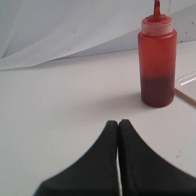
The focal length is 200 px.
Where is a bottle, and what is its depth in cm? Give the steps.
Pixel: (157, 65)
Edge pixels: (139, 53), (176, 53)
Apparent size = 176 - 139 = 37 px
True size ~ 6.6 cm
Distance = focal length * true size / apparent size = 200 * 6.6 / 37 = 35.7 cm
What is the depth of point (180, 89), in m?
0.455
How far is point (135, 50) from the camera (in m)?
0.682
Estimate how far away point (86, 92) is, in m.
0.497
